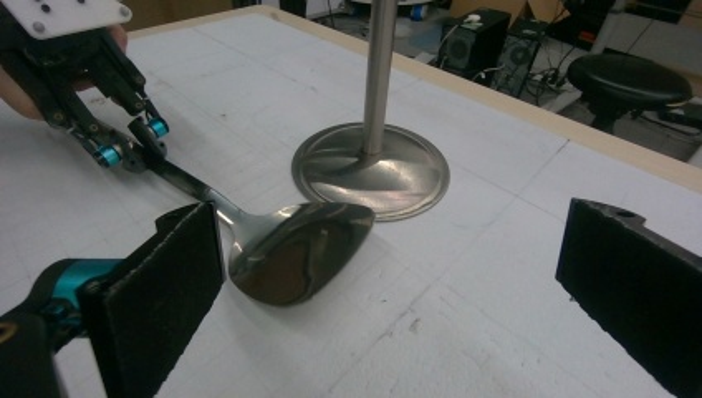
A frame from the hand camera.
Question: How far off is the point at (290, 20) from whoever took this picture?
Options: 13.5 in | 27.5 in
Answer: 27.5 in

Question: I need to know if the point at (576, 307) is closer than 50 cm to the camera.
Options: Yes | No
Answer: Yes

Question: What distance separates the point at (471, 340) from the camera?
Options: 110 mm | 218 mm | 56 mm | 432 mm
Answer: 218 mm

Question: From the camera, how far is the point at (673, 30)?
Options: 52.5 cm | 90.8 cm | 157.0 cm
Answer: 157.0 cm

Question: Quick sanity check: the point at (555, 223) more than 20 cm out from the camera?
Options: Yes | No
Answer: Yes

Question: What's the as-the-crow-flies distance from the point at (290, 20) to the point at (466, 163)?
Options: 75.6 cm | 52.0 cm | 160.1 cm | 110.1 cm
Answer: 52.0 cm

